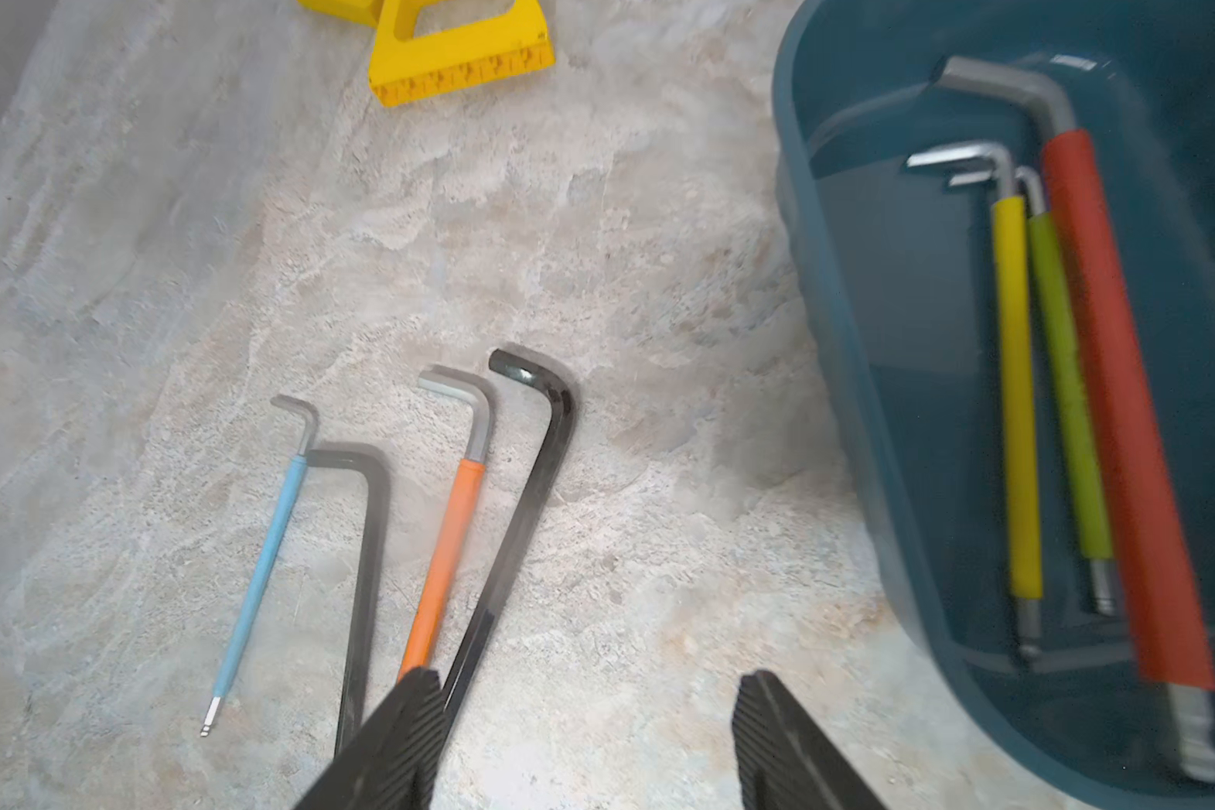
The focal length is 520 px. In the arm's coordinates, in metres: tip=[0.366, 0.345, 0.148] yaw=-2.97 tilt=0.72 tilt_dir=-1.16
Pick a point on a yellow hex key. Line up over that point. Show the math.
Yellow hex key: pixel (1008, 214)
Going straight down, the gripper lands at: (657, 593)
Gap right in the picture ≈ 0.146 m
Gap up in the picture ≈ 0.140 m
Picture right, in the arm's axes = (cos(yaw), sin(yaw)) = (cos(-2.97), sin(-2.97)) = (-0.985, -0.171)
Picture up, in the arm's axes = (-sin(yaw), cos(yaw)) = (0.171, -0.985)
Move = gap right × picture right + gap up × picture up = 0.146 × (-0.985, -0.171) + 0.140 × (0.171, -0.985) = (-0.120, -0.163) m
Target = tip + move = (0.366, 0.345) + (-0.120, -0.163) = (0.246, 0.182) m
Distance to move = √((-0.120)² + (-0.163)²) = 0.202 m
Lined up already (within 0.02 m)? 0.202 ≥ 0.02, so no
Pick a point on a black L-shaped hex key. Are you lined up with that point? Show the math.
Black L-shaped hex key: pixel (342, 456)
Going straight down, the gripper lands at: (657, 593)
Gap right in the picture ≈ -0.154 m
Gap up in the picture ≈ 0.056 m
Picture right, in the arm's axes = (cos(yaw), sin(yaw)) = (cos(-2.97), sin(-2.97)) = (-0.985, -0.171)
Picture up, in the arm's axes = (-sin(yaw), cos(yaw)) = (0.171, -0.985)
Move = gap right × picture right + gap up × picture up = -0.154 × (-0.985, -0.171) + 0.056 × (0.171, -0.985) = (0.161, -0.029) m
Target = tip + move = (0.366, 0.345) + (0.161, -0.029) = (0.527, 0.316) m
Distance to move = √(0.161² + (-0.029)²) = 0.164 m
Lined up (within 0.02 m)? 0.164 ≥ 0.02, so no
